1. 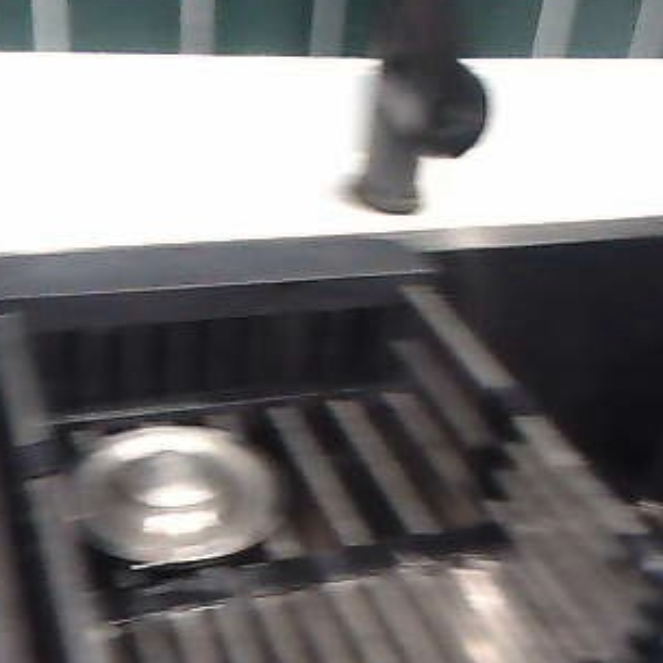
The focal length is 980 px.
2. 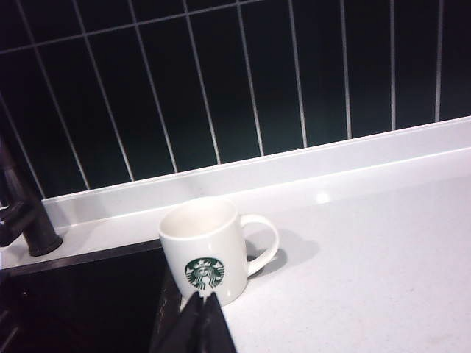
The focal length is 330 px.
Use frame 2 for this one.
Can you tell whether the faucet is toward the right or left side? left
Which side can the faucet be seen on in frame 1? right
